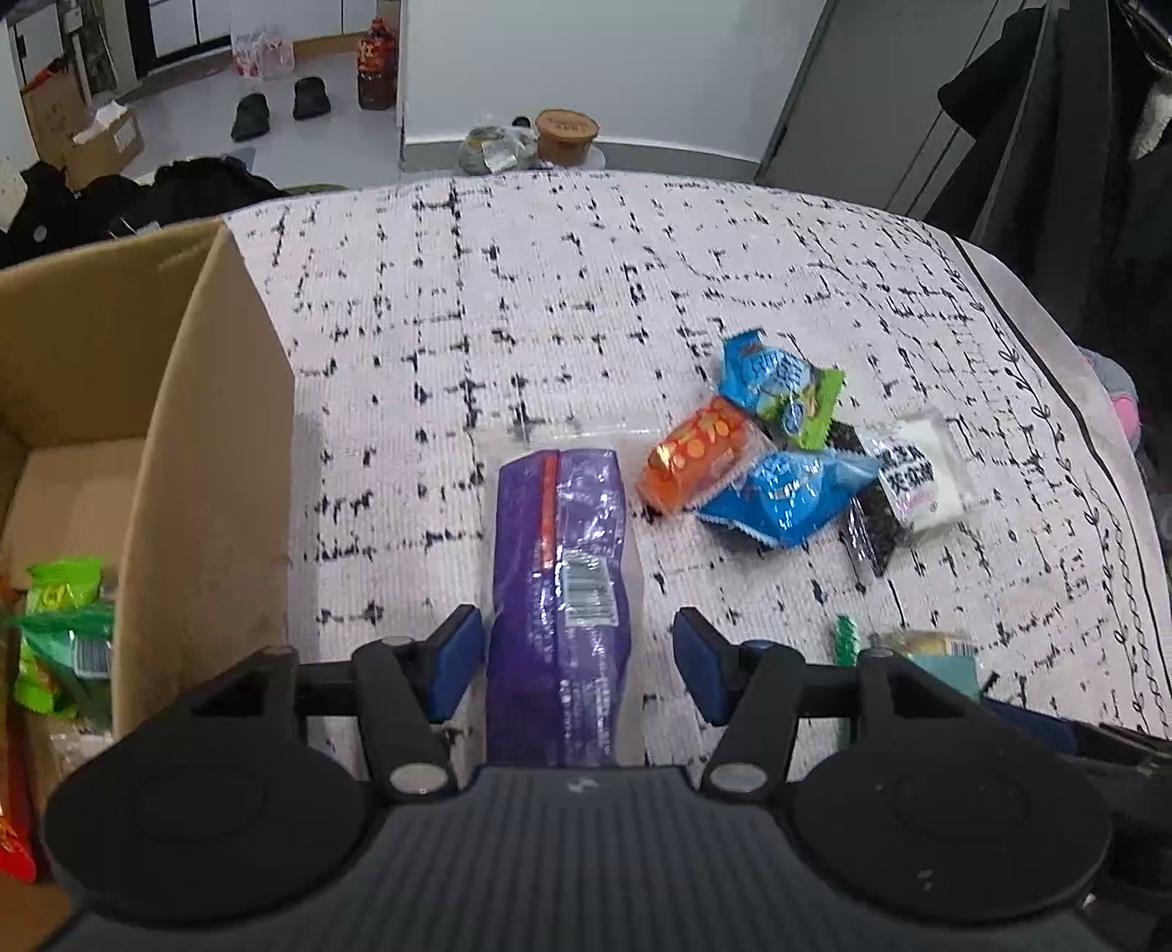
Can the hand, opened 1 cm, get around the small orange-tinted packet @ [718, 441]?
no

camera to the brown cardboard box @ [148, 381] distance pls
15.3 cm

